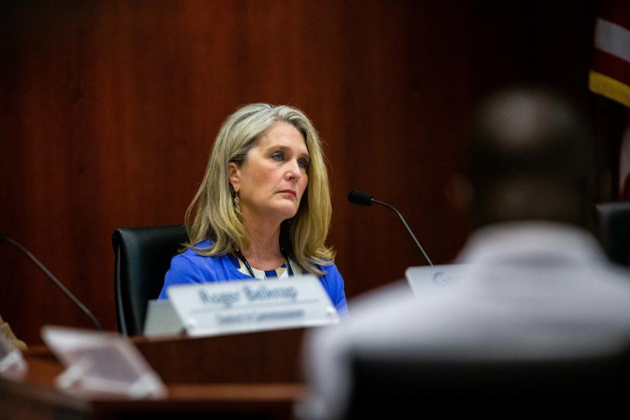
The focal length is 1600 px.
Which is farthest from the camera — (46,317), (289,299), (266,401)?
(46,317)

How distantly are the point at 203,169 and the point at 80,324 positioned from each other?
1040 mm

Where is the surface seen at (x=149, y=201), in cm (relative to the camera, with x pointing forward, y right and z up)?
(830, -86, 5)

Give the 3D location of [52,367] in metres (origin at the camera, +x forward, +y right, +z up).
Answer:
(3.33, -0.55, -0.33)

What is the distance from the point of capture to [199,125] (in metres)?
8.45

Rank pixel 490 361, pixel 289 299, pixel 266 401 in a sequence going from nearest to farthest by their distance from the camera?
pixel 490 361 → pixel 266 401 → pixel 289 299

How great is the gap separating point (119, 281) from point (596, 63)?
350 cm

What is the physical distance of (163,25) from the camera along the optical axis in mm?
8406

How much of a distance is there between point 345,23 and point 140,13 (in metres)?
1.25

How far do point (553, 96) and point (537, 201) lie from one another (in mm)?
225

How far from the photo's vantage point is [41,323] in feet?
26.3

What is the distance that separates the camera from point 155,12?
8391 mm

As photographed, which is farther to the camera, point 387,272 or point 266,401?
point 387,272

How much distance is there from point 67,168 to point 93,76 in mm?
499

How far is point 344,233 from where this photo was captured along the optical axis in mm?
8922

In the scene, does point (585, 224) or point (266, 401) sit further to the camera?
point (266, 401)

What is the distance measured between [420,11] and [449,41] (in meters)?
0.25

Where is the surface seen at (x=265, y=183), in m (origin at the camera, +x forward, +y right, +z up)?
(6.29, -0.19, 0.10)

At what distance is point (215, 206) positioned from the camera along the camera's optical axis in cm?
639

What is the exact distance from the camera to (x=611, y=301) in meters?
1.93

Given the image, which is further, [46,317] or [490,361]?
[46,317]

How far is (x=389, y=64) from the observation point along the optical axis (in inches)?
360

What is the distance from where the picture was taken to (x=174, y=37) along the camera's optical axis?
8430 mm
